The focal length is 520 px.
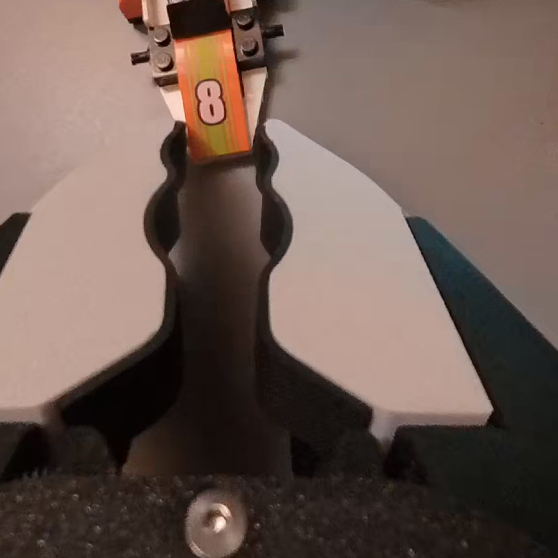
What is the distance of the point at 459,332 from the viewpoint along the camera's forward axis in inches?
3.14

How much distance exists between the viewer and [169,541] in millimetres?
54

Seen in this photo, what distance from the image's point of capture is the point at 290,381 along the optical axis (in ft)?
0.24

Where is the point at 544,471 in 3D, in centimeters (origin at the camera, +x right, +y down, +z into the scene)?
(2.8, 1.9, 6.7)

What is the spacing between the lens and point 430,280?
0.09 metres

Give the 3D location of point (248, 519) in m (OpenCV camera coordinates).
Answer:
(-0.004, 0.021, 0.056)

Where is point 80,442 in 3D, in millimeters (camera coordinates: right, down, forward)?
(-23, 17, 62)

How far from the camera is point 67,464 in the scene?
60 mm

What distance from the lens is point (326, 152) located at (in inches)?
4.36

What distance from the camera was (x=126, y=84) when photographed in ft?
0.48

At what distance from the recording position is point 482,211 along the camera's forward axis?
0.14 meters

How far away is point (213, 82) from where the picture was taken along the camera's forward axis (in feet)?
0.43
